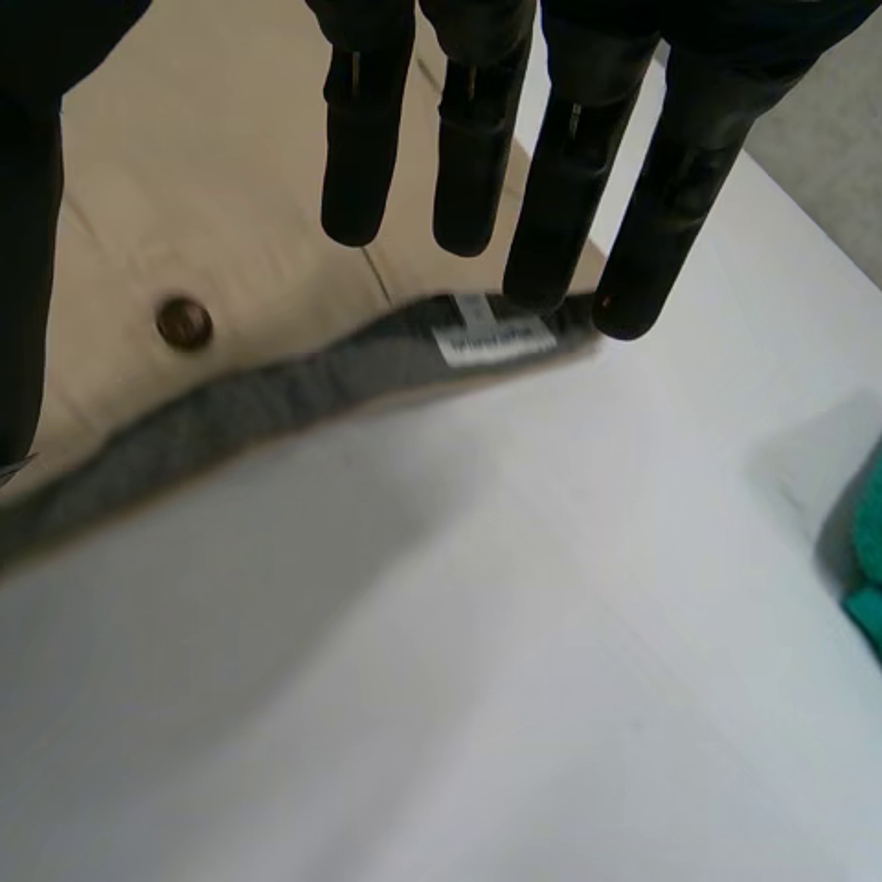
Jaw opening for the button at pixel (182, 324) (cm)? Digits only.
2.2
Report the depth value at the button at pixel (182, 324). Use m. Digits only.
0.240
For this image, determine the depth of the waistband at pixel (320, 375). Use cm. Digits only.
25.6
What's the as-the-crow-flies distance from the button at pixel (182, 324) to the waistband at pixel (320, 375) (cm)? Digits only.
5.0
